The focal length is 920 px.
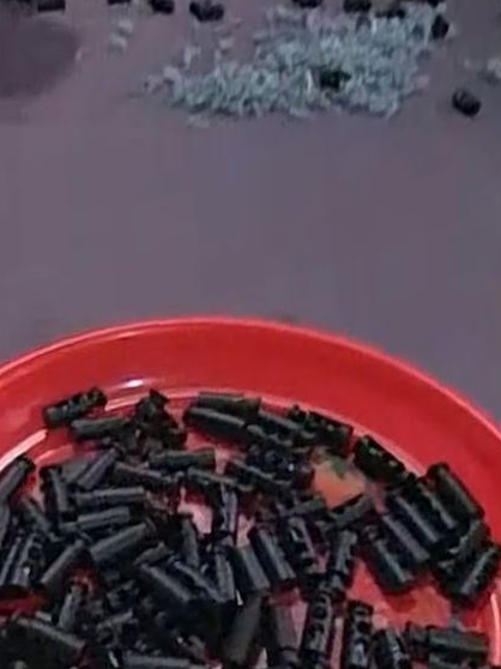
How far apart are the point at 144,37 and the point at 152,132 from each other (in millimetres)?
123

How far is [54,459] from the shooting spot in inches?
13.04

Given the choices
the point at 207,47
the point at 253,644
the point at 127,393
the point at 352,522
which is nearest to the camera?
the point at 253,644

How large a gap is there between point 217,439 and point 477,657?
12.1cm

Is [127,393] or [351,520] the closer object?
[351,520]

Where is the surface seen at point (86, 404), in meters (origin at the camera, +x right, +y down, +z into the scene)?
(-0.063, 0.027, 0.349)

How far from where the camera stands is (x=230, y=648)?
0.268 m

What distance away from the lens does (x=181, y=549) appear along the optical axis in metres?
0.294

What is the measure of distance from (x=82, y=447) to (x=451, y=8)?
0.479 meters

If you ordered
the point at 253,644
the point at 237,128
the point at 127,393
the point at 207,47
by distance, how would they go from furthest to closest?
the point at 207,47
the point at 237,128
the point at 127,393
the point at 253,644

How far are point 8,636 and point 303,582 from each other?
0.315 feet

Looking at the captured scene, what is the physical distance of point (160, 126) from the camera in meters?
0.564

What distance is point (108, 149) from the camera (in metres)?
0.578

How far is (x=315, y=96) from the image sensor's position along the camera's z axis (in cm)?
57.1

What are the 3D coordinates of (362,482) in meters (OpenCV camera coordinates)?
(0.040, 0.054, 0.335)

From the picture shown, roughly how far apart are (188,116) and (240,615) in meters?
0.361

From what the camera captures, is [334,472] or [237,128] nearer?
[334,472]

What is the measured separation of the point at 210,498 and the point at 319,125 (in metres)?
0.326

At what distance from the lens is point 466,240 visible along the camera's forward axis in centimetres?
64.0

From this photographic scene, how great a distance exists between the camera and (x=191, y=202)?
630mm

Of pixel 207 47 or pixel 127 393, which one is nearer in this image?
pixel 127 393

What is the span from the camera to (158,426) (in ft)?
1.126

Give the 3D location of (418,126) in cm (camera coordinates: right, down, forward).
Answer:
(9.8, -12.1, 58.4)
